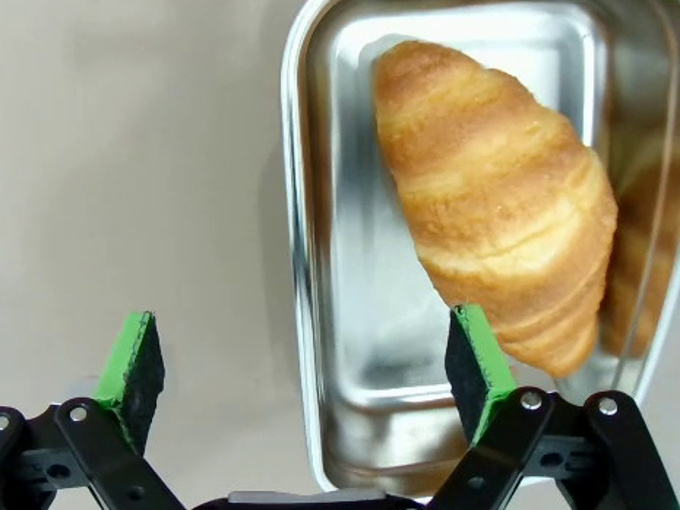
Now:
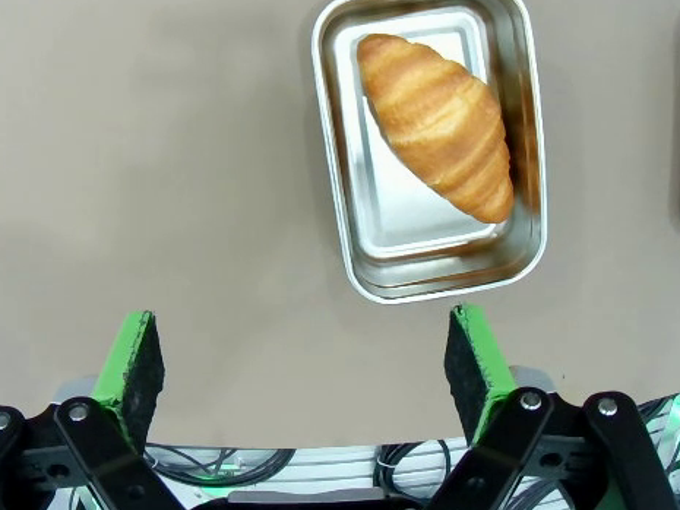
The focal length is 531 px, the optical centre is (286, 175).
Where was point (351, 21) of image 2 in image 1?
[369, 6]
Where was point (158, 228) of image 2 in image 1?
[23, 322]
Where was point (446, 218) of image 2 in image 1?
hidden
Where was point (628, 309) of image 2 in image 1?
[678, 439]
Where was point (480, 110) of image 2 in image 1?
[596, 222]
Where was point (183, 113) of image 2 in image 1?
[50, 151]
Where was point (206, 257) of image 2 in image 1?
[97, 371]
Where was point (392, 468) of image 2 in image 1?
out of view
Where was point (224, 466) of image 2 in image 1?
out of view
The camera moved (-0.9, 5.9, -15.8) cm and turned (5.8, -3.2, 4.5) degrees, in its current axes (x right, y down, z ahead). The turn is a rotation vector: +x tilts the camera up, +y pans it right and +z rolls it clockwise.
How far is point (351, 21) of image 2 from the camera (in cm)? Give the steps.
Same point in image 1: (369, 6)
Lens distortion: too large to triangulate
Estimated depth ≈ 32.3 cm
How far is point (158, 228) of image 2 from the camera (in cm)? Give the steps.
Same point in image 1: (23, 322)
Lens distortion: too large to triangulate
Estimated depth ≈ 37.0 cm
